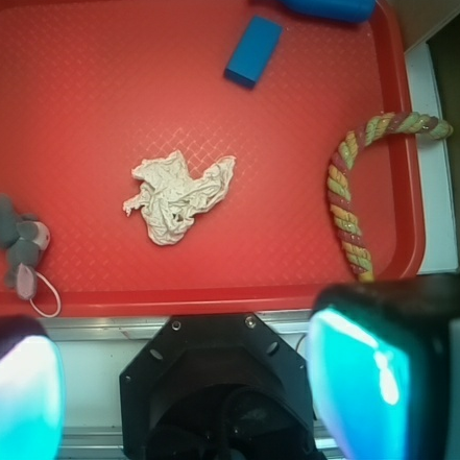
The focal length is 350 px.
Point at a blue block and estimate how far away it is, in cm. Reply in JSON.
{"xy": [253, 51], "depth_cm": 30.0}
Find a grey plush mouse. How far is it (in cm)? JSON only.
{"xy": [15, 241], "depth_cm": 27.9}
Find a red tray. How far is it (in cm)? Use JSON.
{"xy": [80, 64], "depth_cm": 30.6}
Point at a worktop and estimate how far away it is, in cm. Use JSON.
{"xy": [92, 374], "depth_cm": 28.5}
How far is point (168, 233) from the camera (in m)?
0.28
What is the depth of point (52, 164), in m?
0.30
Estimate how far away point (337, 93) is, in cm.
31.1
